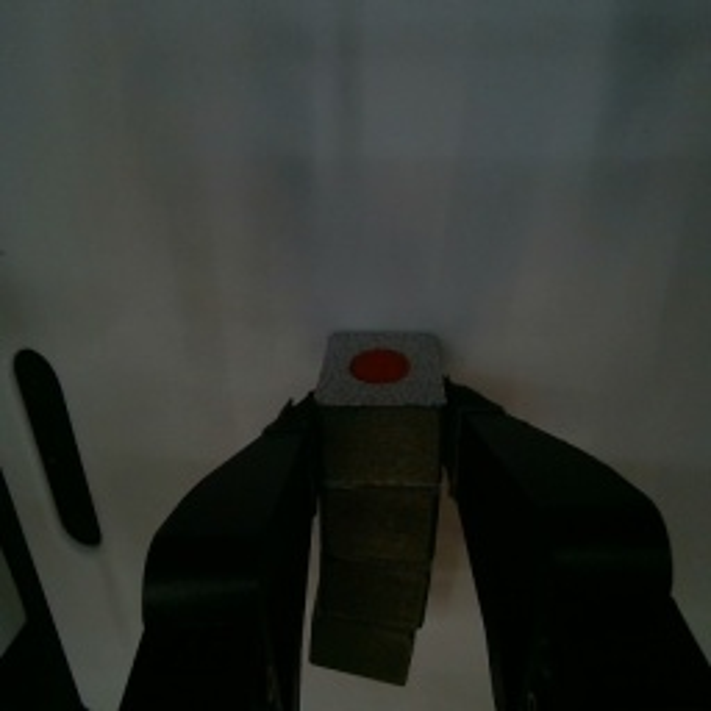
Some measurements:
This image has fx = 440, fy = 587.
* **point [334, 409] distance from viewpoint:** 12 cm.
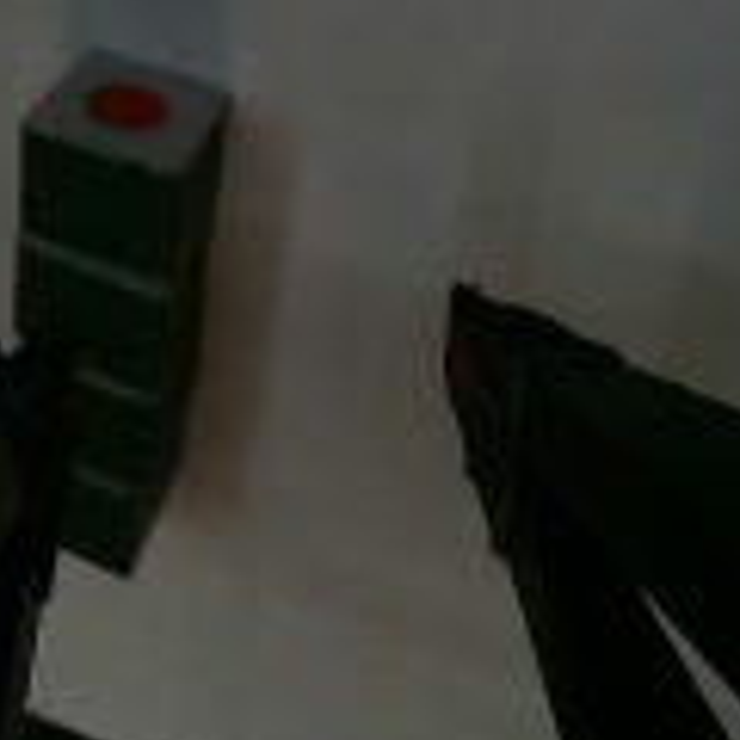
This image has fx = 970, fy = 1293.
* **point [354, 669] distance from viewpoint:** 32 cm.
